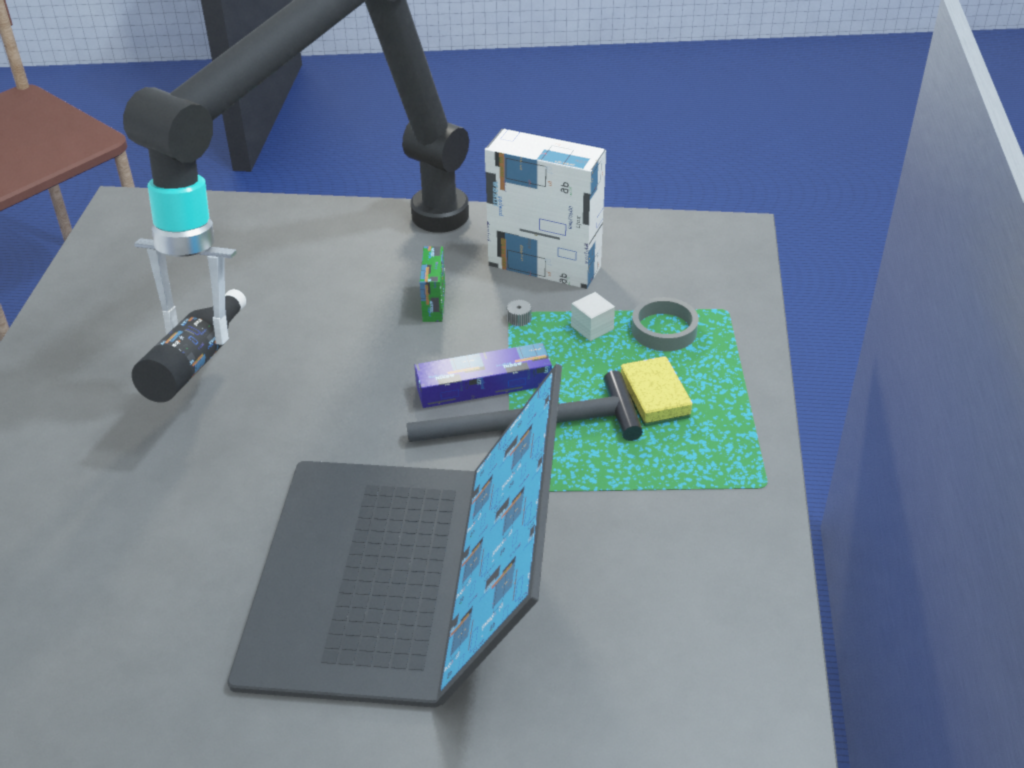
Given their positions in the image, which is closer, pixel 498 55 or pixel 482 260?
pixel 482 260

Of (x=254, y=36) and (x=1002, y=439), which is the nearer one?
(x=1002, y=439)

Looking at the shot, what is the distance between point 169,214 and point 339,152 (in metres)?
2.144

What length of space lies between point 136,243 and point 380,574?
52.3 cm

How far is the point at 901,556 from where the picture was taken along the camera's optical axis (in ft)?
5.831

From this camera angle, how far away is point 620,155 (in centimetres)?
352.7

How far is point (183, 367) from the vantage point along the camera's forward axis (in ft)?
4.938

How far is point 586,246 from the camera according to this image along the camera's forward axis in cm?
177.2

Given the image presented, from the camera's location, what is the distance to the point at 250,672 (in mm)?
1305

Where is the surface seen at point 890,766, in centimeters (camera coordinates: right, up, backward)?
(54.8, -55.4, -177.6)

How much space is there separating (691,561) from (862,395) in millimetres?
812

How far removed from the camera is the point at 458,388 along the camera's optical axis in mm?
1620

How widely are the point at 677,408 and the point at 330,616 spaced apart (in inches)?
20.67

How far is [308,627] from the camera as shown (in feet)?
4.422

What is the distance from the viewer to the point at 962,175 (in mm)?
1565

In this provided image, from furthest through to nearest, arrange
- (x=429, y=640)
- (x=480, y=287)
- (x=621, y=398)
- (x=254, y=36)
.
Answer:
(x=480, y=287) > (x=621, y=398) > (x=254, y=36) > (x=429, y=640)

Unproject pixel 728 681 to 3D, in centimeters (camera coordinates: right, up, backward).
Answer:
(23.0, -31.6, -130.2)
